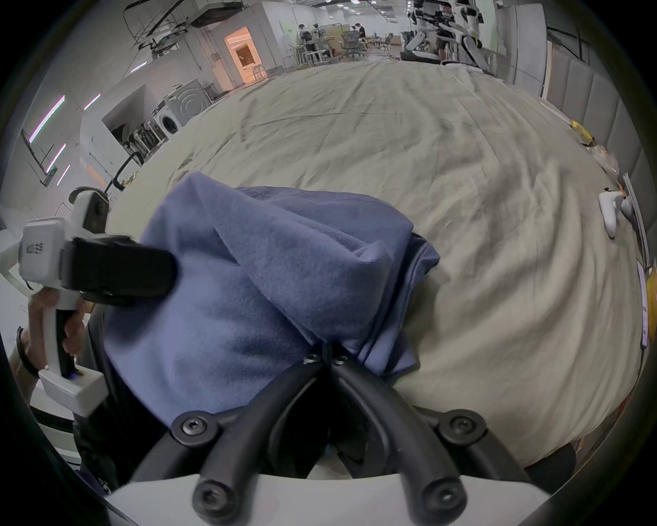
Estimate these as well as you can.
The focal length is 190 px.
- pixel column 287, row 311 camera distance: 4 inches
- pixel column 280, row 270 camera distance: 4 inches
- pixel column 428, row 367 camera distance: 3 inches
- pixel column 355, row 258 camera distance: 3 inches
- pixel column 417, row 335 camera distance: 4 inches
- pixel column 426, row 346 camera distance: 4 inches
